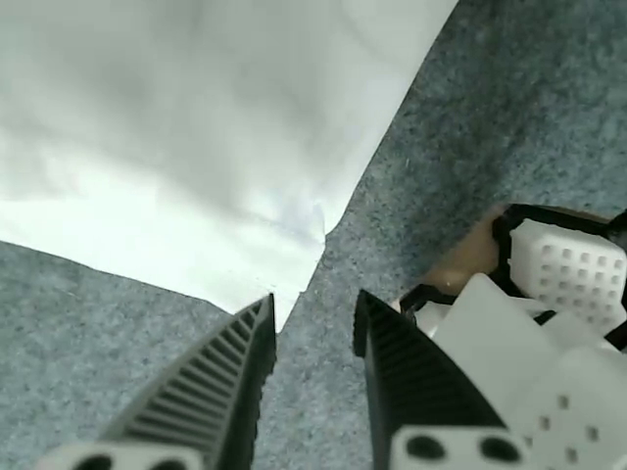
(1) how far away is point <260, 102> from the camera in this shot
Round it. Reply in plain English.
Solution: Around 14 cm.
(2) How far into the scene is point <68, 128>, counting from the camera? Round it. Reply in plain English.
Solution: Its depth is about 13 cm.
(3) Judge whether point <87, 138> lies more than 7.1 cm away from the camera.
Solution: yes
